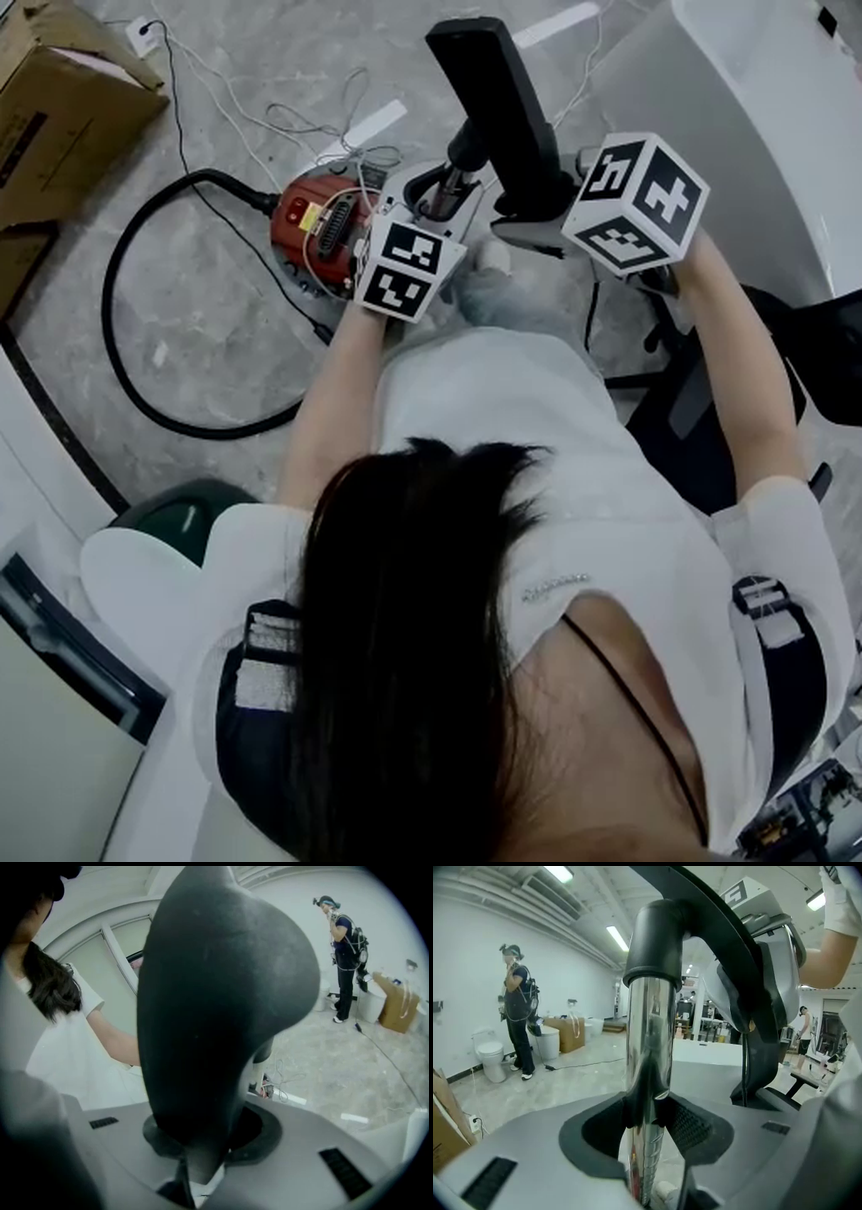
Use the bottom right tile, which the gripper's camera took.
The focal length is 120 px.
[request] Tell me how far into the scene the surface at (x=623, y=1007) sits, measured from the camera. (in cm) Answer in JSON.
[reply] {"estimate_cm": 500.5}
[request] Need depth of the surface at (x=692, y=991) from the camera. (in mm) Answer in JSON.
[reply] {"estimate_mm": 4273}
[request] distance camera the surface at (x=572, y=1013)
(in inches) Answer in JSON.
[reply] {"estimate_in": 86.1}
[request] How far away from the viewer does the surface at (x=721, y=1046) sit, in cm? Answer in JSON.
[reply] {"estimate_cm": 137.8}
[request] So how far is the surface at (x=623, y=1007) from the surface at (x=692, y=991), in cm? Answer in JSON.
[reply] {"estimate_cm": 297.6}
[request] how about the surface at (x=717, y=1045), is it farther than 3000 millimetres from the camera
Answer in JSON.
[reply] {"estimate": false}
